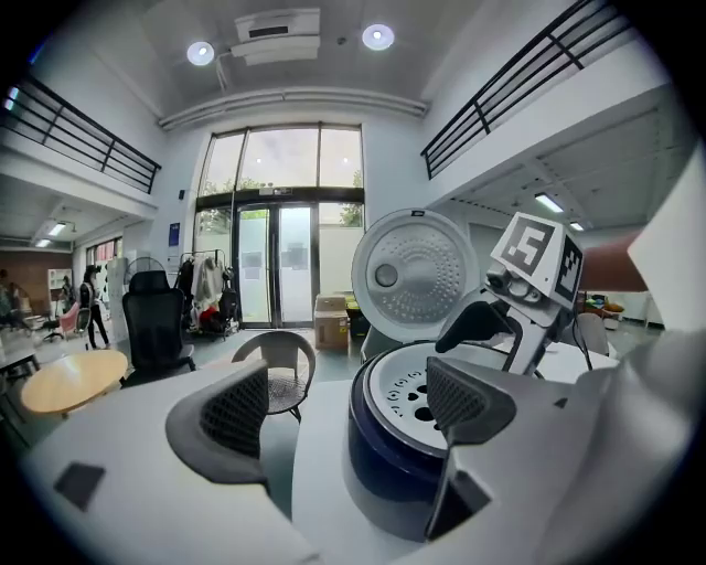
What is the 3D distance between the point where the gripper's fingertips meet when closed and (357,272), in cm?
22.5

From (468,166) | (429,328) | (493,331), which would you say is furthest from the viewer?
(468,166)

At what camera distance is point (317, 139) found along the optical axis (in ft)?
10.120

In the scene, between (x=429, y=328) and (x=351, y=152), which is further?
(x=351, y=152)

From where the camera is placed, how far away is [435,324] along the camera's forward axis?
0.314 m

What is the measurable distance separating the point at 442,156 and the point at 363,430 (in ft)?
13.251

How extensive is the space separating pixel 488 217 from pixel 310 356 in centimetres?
510.0

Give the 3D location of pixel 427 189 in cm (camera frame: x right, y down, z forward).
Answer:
(153.6, -184.6, 301.7)

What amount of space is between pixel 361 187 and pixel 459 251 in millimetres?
3513

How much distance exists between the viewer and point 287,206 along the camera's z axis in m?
3.066

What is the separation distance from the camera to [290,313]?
3.168 metres

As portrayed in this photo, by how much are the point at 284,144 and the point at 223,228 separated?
2275mm

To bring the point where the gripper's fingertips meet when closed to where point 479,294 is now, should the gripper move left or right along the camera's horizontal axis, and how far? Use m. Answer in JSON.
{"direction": "right", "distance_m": 0.168}

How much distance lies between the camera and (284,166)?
9.852ft

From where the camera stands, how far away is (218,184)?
2.778 metres

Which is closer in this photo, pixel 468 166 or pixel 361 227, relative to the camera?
pixel 468 166

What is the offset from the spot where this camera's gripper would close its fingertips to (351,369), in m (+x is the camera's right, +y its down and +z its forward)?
(-0.016, 1.024, 1.769)

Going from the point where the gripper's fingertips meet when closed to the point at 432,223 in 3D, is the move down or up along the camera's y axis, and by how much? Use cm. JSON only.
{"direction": "up", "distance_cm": 17.2}

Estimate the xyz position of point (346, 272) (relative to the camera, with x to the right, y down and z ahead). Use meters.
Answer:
(-0.101, -0.152, 3.310)

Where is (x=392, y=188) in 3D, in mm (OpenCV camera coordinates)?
(818, -1870, 3132)

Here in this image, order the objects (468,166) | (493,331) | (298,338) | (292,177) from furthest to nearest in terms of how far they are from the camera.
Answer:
(292,177) → (468,166) → (298,338) → (493,331)

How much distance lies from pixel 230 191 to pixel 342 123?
296.1 cm

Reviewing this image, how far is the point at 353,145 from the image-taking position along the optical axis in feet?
10.598

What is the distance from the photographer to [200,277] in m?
2.270

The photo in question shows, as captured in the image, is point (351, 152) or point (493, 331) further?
point (351, 152)

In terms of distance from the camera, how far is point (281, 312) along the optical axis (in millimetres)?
3123

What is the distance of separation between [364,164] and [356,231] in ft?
4.720
